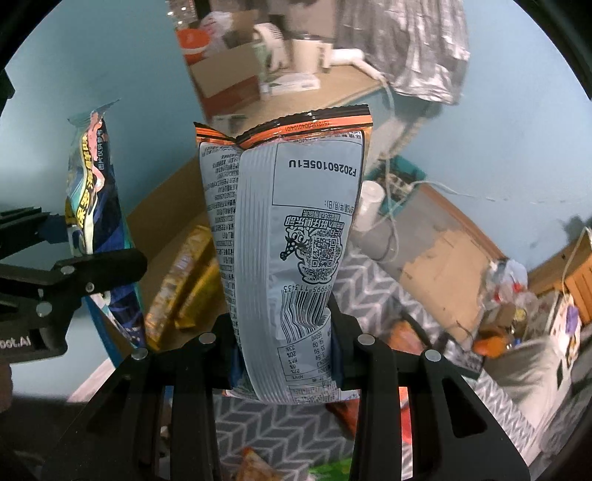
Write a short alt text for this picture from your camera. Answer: A black robotic gripper holds a silvery snack packet in a cluttered room with light blue walls.
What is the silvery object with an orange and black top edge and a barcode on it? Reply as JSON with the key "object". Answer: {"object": "snack packet"}
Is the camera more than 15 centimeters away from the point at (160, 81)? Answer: Yep
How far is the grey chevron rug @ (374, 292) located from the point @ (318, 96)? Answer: 48.7 centimeters
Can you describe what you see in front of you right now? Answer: A silvery snack packet with an orange and black top edge is held up in my black gripper, with its printed back facing the camera. Behind it are a cardboard box with yellow packets inside, a grey and white zigzag-patterned cloth with more packets on it, and assorted household items against light blue walls. Another black gripper at the left is by a dark blue, colourful packet.
